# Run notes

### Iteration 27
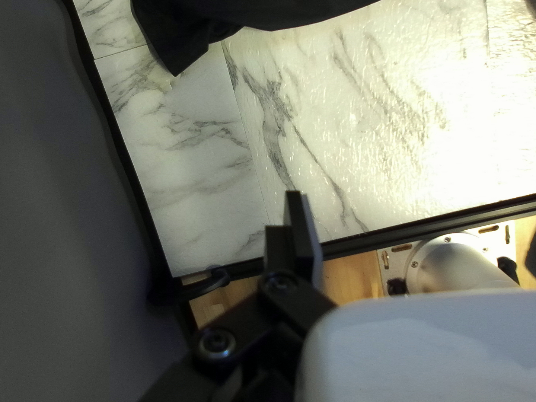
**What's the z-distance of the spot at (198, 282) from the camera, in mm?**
586 mm.

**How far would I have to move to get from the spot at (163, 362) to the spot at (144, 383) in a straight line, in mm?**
62 mm.

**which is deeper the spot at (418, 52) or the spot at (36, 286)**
The spot at (418, 52).


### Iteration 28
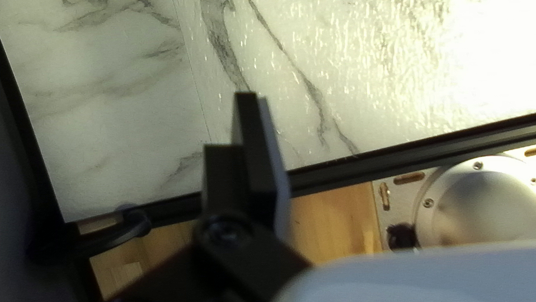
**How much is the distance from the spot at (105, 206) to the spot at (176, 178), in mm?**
73 mm.

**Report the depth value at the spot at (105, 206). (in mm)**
573 mm.

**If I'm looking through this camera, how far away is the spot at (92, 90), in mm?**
530 mm.

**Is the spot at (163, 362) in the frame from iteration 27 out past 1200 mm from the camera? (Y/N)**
N.

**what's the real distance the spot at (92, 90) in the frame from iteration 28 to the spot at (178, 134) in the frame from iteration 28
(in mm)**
87 mm.

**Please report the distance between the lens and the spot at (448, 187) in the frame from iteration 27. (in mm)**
551 mm.

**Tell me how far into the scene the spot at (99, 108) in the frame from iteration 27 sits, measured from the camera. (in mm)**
508 mm.

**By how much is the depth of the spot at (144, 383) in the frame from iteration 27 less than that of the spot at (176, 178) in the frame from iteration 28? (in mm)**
78 mm.

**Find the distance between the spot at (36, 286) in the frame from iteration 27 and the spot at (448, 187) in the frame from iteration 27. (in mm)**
493 mm.

